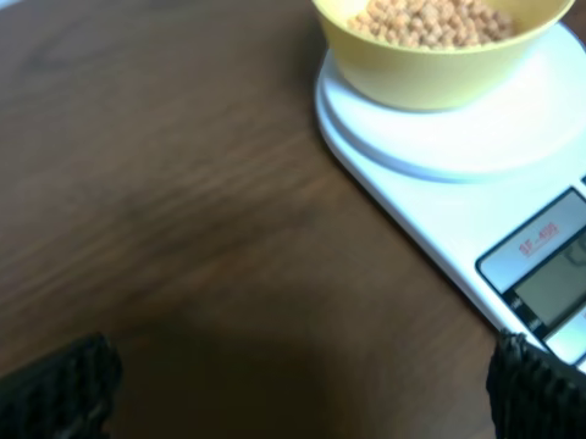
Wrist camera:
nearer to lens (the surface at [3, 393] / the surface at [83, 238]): surface at [3, 393]
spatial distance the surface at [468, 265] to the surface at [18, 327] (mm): 224
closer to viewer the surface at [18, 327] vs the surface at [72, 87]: surface at [18, 327]
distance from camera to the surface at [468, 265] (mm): 172
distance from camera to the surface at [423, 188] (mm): 191
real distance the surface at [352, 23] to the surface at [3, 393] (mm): 208
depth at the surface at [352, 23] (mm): 207
